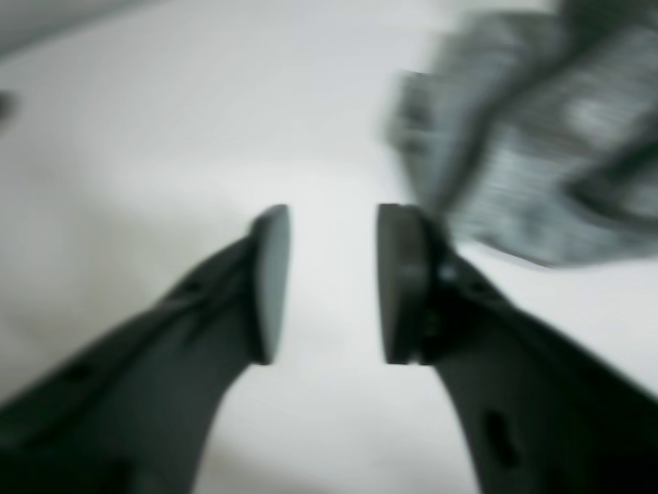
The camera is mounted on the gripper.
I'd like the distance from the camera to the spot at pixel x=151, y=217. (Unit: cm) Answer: about 27.9 cm
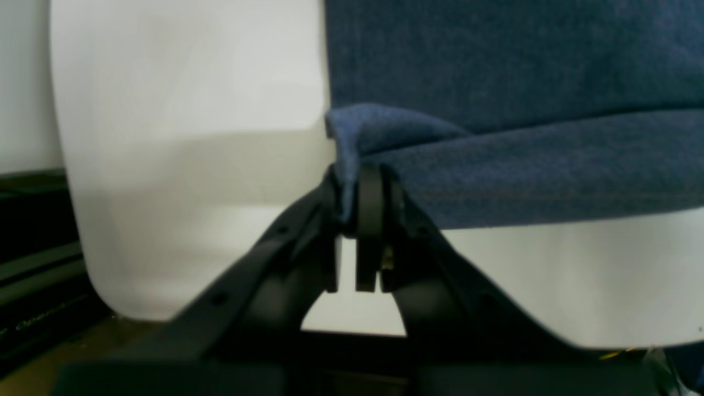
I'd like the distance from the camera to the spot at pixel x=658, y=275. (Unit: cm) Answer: about 17.0 cm
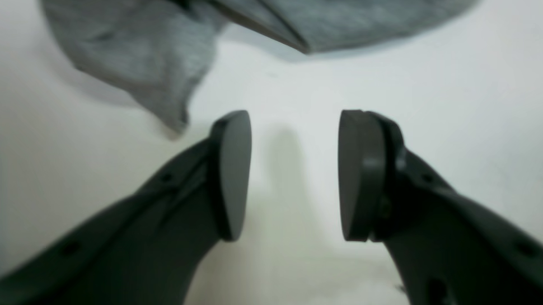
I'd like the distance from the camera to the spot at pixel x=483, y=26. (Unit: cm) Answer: about 17.1 cm
